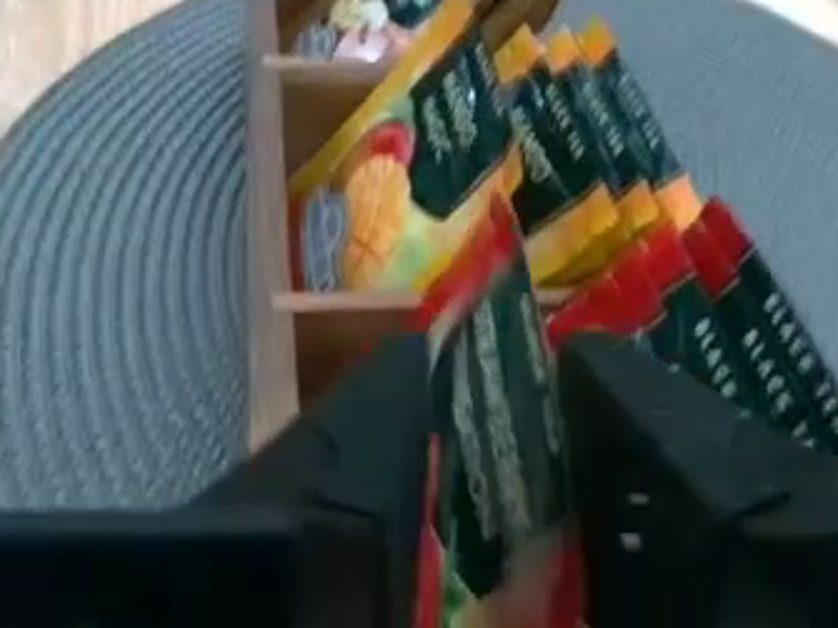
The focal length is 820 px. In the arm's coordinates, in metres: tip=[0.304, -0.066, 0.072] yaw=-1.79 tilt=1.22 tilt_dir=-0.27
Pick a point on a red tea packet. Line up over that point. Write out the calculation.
Red tea packet: at (491, 389)
Where the gripper would land: (496, 347)
Offset right in the picture ≈ -0.001 m
Offset up in the picture ≈ -0.007 m
Picture right, in the arm's axes = (cos(yaw), sin(yaw)) = (cos(-1.79), sin(-1.79)) = (-0.217, -0.976)
Picture up, in the arm's axes = (-sin(yaw), cos(yaw)) = (0.976, -0.217)
Move = offset right × picture right + offset up × picture up = -0.001 × (-0.217, -0.976) + (-0.007) × (0.976, -0.217) = (-0.007, 0.002) m
New position = tip + move = (0.304, -0.066) + (-0.007, 0.002) = (0.297, -0.064) m
Length of the move = √((-0.007)² + 0.002²) = 0.007 m
Lined up before the move (within 0.02 m)? 0.007 < 0.02, so yes
